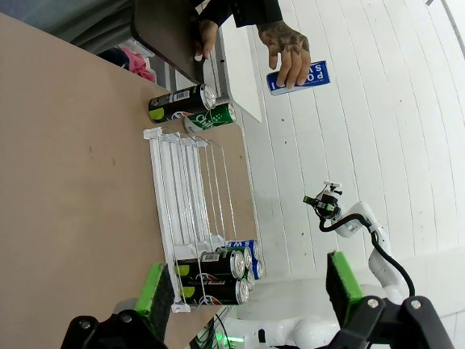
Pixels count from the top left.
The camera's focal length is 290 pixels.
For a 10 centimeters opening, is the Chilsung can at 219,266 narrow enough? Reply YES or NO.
YES
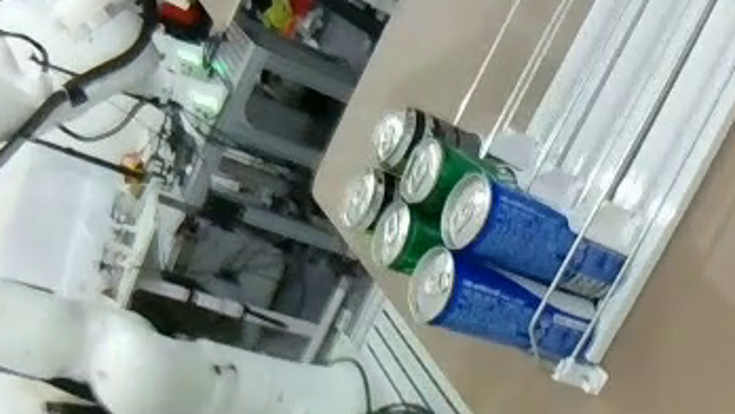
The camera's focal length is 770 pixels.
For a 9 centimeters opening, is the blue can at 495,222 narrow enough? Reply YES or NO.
YES
